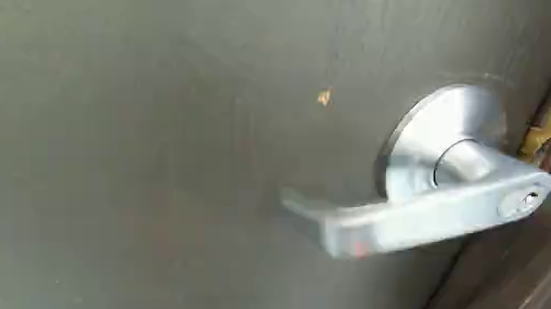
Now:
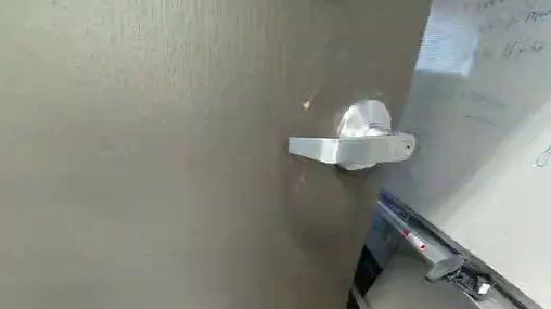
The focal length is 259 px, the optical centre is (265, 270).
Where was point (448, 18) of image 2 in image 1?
out of view
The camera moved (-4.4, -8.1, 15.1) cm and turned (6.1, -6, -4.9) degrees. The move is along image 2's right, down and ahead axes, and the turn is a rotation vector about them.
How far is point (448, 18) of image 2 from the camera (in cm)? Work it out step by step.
Match in image 1: out of view, so can't triangulate
Estimated depth ≈ 83.4 cm
